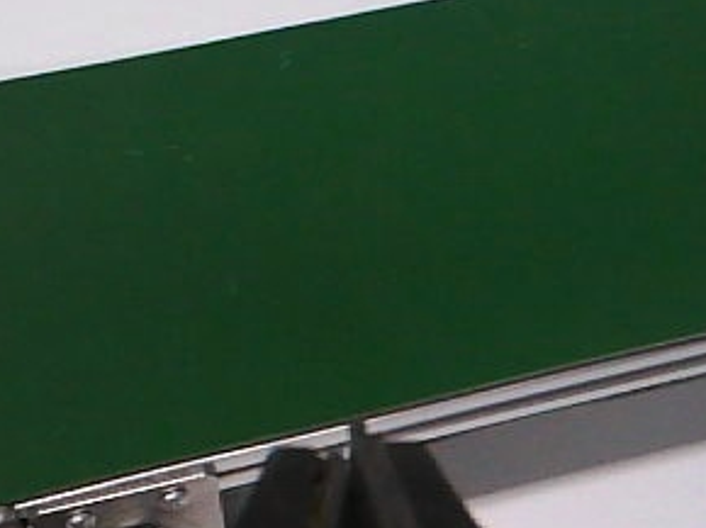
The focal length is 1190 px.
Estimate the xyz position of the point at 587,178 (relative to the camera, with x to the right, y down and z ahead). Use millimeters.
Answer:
(72, -26, 368)

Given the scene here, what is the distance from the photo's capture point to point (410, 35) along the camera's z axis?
0.404m

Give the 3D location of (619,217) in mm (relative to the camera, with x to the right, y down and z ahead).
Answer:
(80, -14, 360)

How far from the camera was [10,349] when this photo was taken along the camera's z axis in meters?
0.336

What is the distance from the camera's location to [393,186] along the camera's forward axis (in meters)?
0.368

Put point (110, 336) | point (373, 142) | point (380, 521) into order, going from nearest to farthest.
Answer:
point (380, 521), point (110, 336), point (373, 142)

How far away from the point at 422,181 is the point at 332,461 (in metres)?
0.258

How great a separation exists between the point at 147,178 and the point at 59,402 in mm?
80

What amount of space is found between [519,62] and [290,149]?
0.084m

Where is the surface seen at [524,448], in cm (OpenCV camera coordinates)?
(5.6, 6.0, 39.2)

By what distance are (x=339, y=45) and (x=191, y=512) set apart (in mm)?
165

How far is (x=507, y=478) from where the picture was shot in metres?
0.386

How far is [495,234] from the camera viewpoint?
0.357 metres

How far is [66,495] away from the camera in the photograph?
31.1 cm

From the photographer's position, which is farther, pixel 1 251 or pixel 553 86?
pixel 553 86

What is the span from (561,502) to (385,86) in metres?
0.145

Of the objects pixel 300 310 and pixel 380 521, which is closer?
pixel 380 521

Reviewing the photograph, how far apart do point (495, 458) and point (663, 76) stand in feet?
0.448

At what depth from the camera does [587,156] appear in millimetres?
373

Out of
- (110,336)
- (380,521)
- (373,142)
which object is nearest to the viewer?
(380,521)

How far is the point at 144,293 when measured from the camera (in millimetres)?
346

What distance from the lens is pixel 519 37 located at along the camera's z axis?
1.320 feet
